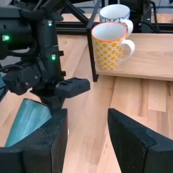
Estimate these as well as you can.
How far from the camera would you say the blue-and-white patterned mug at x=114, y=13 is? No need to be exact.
0.44m
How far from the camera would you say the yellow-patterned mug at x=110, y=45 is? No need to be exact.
0.37m
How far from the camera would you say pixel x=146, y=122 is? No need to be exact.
0.39m
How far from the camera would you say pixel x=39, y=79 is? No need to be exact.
0.28m
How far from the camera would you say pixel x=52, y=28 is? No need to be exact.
0.27m
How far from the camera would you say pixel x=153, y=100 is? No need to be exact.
0.42m
